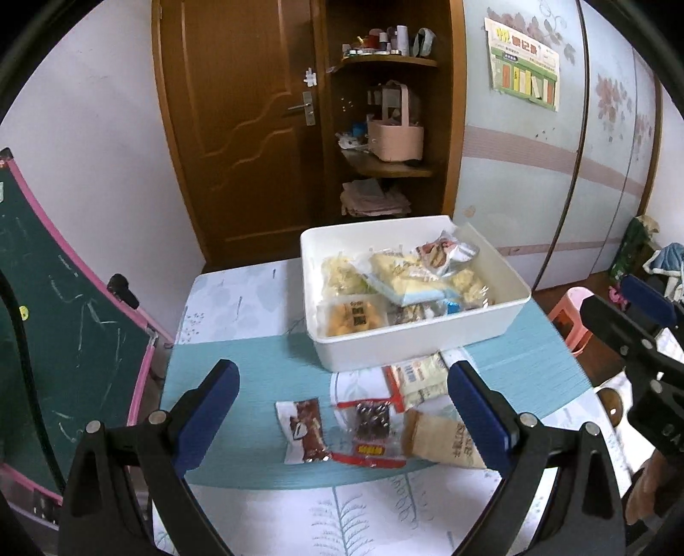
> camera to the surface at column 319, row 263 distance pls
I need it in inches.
Roughly 19 inches.
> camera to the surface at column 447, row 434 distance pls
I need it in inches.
Roughly 10 inches.
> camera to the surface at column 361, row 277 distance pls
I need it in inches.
Roughly 17 inches.
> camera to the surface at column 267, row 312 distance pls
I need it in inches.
Roughly 17 inches.
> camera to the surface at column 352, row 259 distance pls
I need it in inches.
Roughly 19 inches.
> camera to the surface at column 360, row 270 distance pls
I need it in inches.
Roughly 16 inches.
